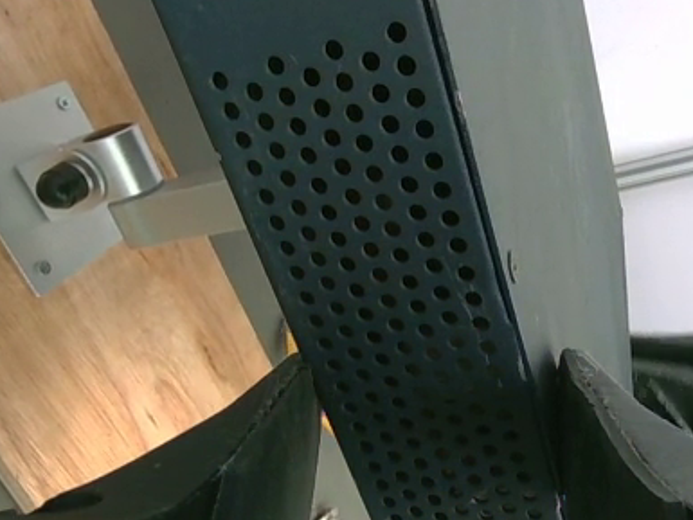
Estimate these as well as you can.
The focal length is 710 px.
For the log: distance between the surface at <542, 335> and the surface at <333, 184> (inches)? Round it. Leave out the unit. 2
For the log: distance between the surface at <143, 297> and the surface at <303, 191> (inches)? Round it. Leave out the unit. 15
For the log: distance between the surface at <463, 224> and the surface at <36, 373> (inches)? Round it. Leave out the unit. 14
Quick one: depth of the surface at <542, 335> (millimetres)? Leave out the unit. 140
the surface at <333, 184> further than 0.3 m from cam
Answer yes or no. No
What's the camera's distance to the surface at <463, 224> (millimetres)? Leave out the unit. 114
